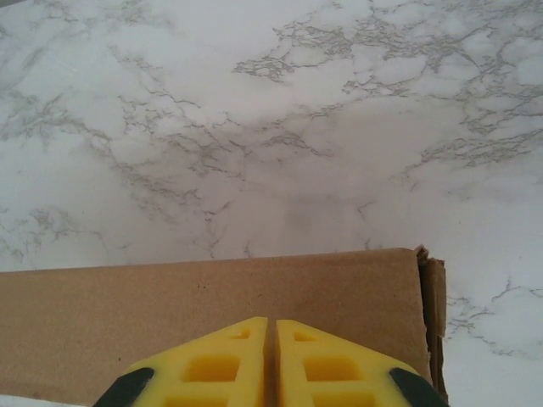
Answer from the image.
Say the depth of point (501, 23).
Roughly 24.8 centimetres.
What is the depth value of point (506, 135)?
Roughly 23.2 centimetres.
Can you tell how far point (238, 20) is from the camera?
Roughly 34.5 centimetres.
